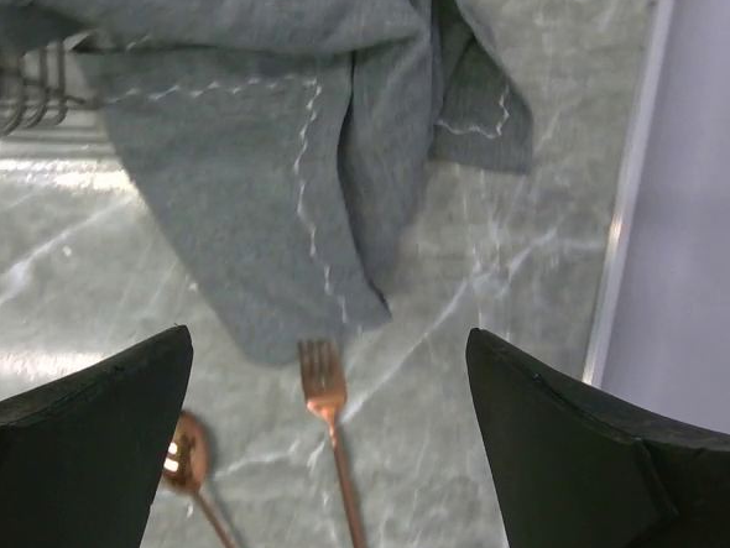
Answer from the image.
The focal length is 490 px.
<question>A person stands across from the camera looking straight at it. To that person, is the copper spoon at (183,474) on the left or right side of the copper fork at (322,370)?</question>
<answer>Right</answer>
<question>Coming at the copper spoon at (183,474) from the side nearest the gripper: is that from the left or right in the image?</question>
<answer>Right</answer>
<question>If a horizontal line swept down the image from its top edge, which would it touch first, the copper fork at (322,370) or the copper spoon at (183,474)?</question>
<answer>The copper fork</answer>
